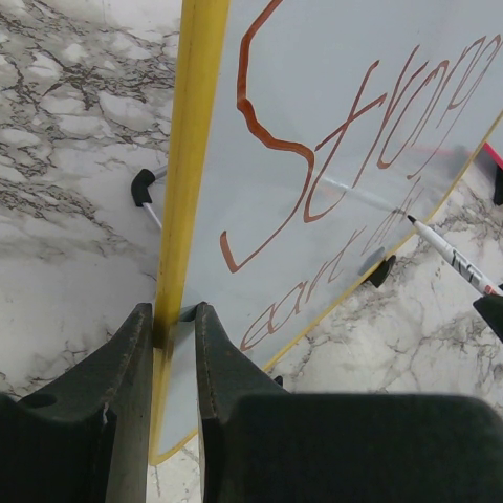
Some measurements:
In a mirror-image copy of the picture, is the marker at (x=478, y=280) farther right than the yellow strip at (x=172, y=267)?
1: yes
2: no
2
A gripper starting at the camera moves straight at a fixed speed. Which of the marker at (x=478, y=280) or the yellow strip at (x=172, y=267) takes less time to reach?
1: the yellow strip
2: the marker
1
If a divider were set up midway between the marker at (x=478, y=280) and the yellow strip at (x=172, y=267), which compartment would the yellow strip at (x=172, y=267) end up in, from the camera's view: left or right?
1: right
2: left
2
Which would a lidar pulse from the camera bounce back from later: the marker at (x=478, y=280) or the yellow strip at (x=172, y=267)?
1: the marker
2: the yellow strip
1
